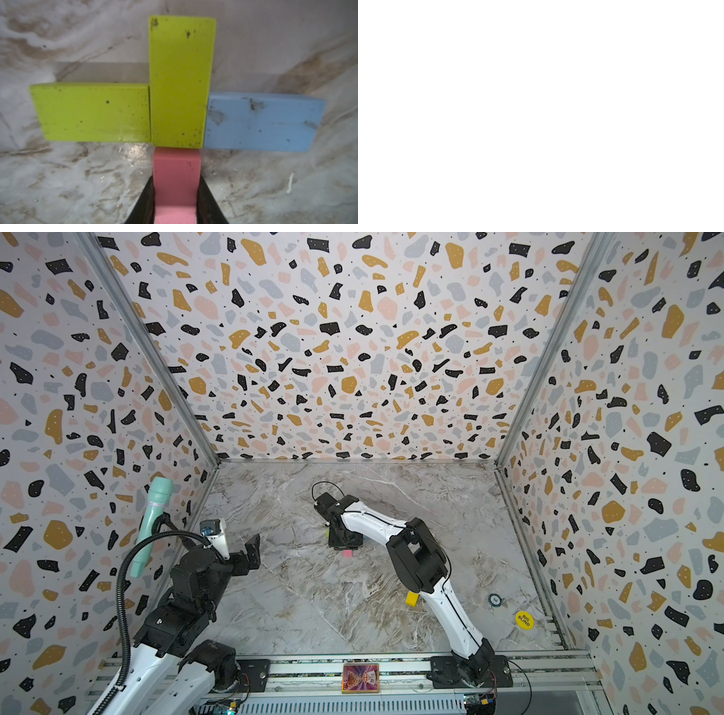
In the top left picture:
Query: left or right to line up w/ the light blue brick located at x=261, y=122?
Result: right
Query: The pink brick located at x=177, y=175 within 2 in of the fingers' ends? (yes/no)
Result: yes
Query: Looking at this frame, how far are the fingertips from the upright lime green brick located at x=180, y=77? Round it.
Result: about 0.07 m
